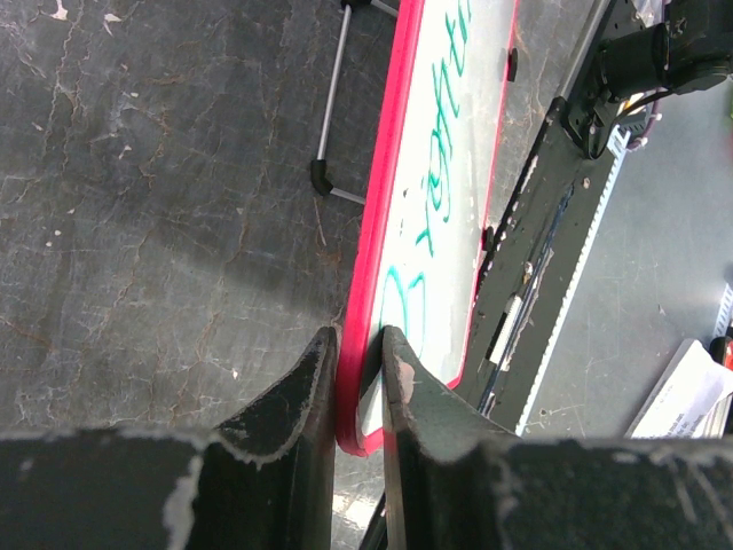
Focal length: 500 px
From the viewpoint of this photo, the spot at pixel (654, 120) is 60.8 centimeters away.
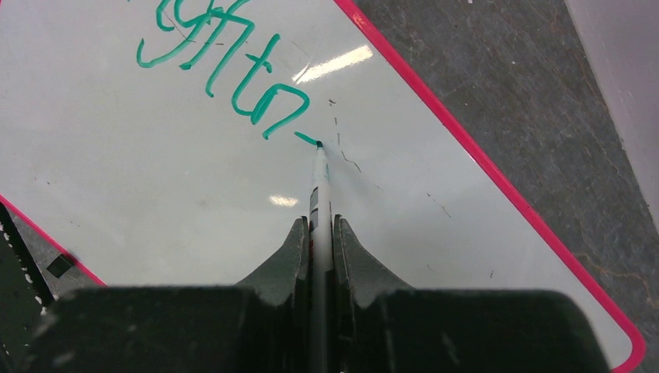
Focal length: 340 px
From the viewpoint of this photo, the spot at pixel (515, 30) is 44.4 centimeters away.
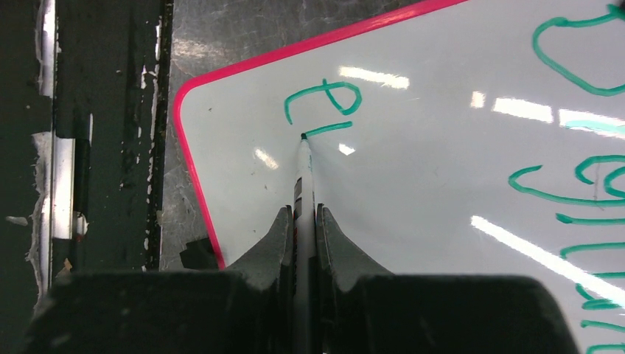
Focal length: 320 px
From the viewpoint of this photo, the spot at pixel (176, 47) is 22.9 centimeters away.
